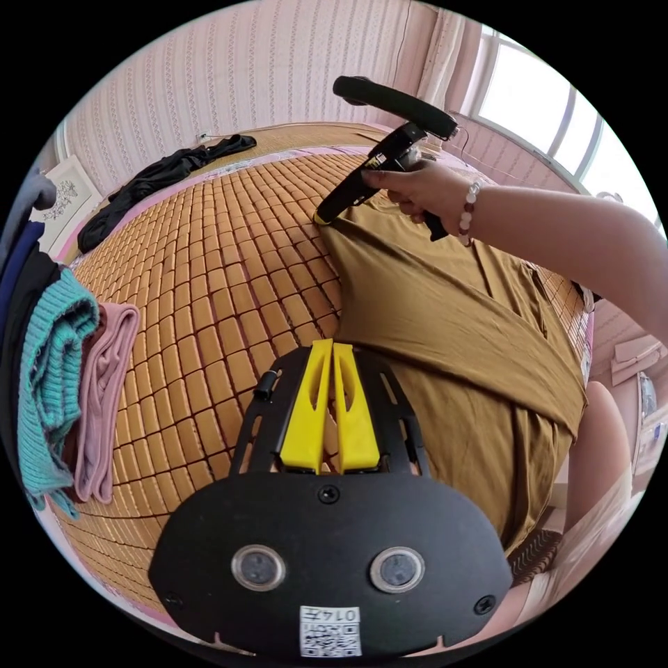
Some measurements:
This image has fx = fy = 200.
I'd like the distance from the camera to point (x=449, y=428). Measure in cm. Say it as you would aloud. Fifteen centimetres
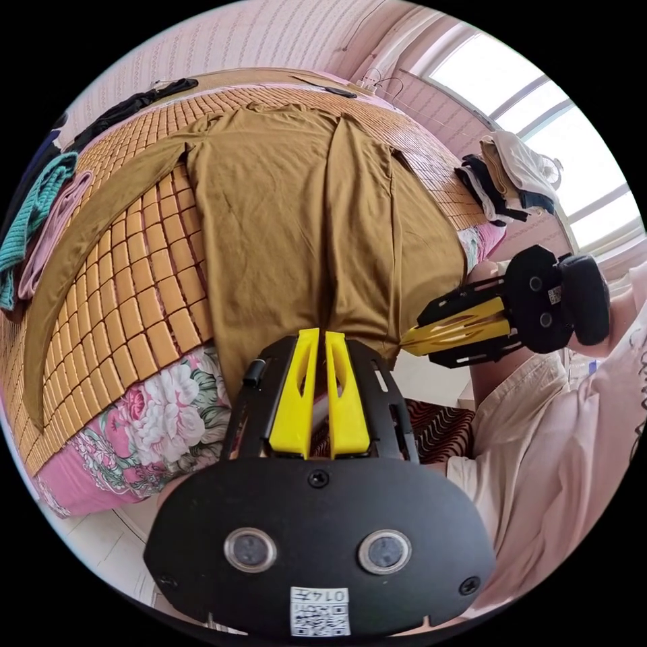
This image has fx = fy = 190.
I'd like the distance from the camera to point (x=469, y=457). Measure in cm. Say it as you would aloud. Twenty-two centimetres
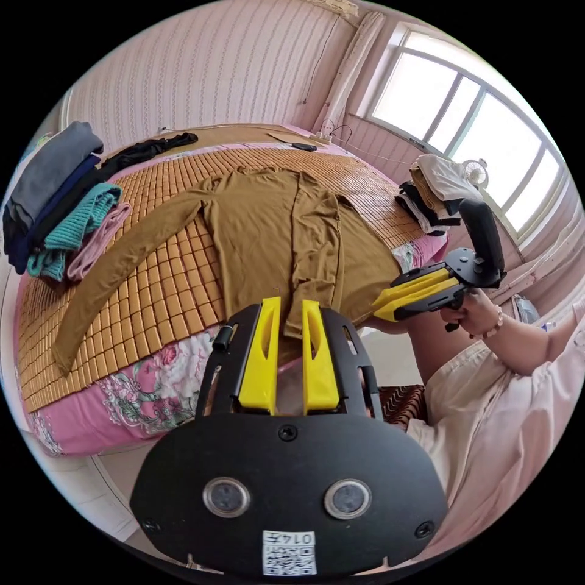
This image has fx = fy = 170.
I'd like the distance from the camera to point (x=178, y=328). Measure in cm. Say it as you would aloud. Twenty-two centimetres
